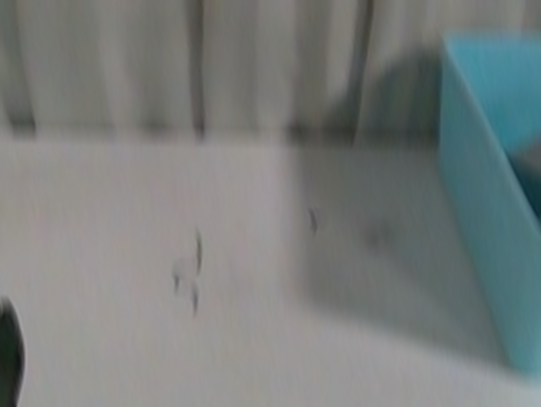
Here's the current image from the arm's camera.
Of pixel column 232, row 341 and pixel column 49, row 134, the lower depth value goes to pixel column 232, row 341.
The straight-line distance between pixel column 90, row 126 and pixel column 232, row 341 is 0.251 metres.
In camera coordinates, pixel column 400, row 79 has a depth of 0.605 metres.
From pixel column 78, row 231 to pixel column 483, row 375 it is 0.274 metres.
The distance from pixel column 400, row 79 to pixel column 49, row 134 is 0.279 metres.
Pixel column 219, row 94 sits 0.616 metres from the camera.
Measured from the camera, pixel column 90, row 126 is 0.638 metres away.
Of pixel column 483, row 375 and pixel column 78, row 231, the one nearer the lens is pixel column 483, row 375.
